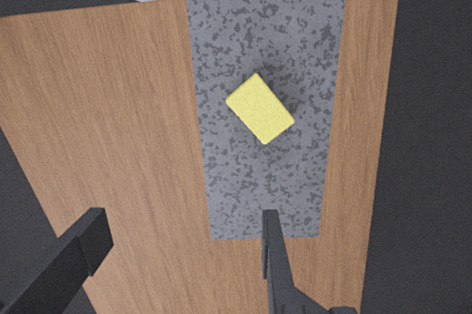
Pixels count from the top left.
[request] Does the extended centerline of the gripper come within 4.3 cm of the spot at (252, 140)? Return a boolean.
[reply] False
[request] How far am I from the sponge at pixel (260, 109), measured at the fingertips in cm?
[reply] 26.5 cm
[request] Sideways distance, fingertips to the spot at (378, 114) in cm?
[reply] 24.0 cm to the right
[request] Camera-to-spot at (378, 114) range in cm?
[reply] 40.4 cm
[request] Find: distance between gripper tips and the spot at (166, 190). Use cm.
[reply] 35.9 cm
[request] What's the approach-axis offset to the spot at (252, 140) from the fingertips in cm?
[reply] 29.2 cm
